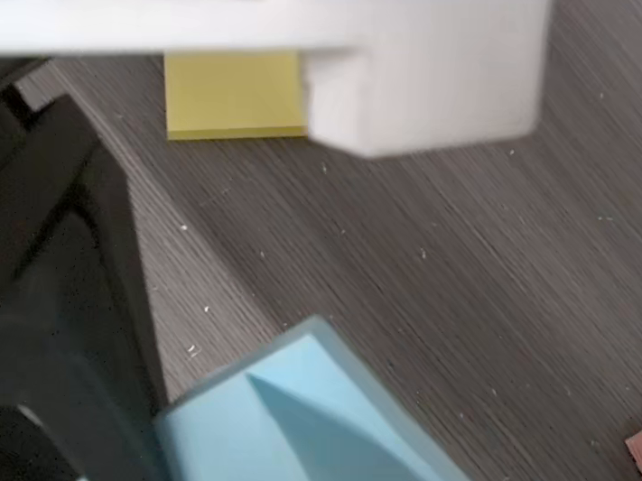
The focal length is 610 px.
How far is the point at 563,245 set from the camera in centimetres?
29.9

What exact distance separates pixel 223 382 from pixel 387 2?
6.2cm

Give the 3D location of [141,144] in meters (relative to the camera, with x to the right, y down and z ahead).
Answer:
(-0.081, -0.040, 0.277)

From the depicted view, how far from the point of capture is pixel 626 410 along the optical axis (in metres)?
0.289

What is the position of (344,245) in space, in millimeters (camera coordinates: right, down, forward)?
(11, 2, 282)

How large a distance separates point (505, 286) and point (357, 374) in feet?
0.695

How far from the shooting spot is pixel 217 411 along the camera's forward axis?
0.103 meters

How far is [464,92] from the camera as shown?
0.072m

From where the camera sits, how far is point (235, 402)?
101 millimetres

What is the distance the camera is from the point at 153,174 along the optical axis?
0.906 ft

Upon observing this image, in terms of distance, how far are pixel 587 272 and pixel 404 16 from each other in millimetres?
265

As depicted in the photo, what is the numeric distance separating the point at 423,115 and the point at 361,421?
0.158 feet

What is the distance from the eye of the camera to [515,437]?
0.914ft

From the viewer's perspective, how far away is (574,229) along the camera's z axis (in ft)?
0.988

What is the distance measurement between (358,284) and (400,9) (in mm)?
219

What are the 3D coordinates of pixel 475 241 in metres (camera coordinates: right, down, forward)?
(0.075, 0.001, 0.292)

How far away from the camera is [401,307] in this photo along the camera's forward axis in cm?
28.2
